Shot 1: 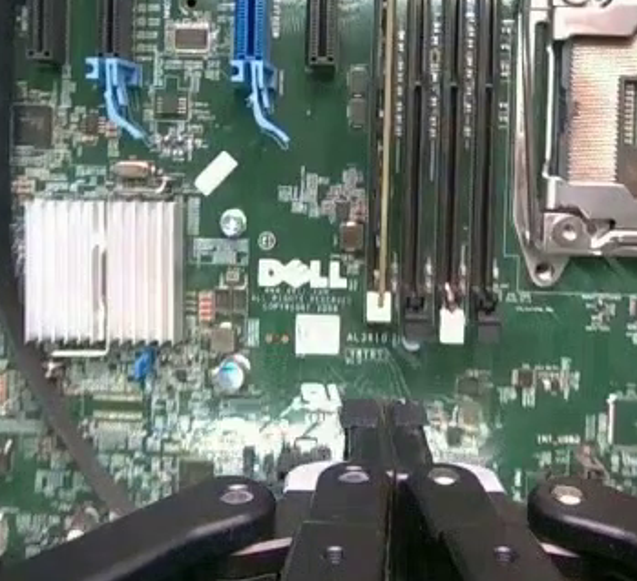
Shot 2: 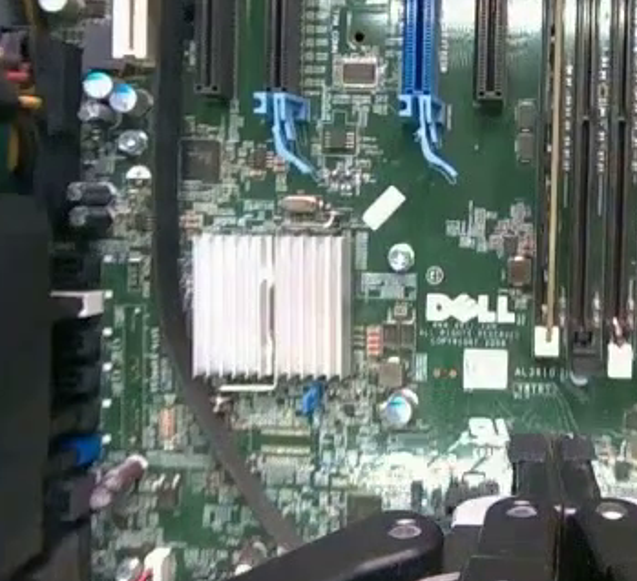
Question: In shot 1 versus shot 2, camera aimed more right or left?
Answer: right

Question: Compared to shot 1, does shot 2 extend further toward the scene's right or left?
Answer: left

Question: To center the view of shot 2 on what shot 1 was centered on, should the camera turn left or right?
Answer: right

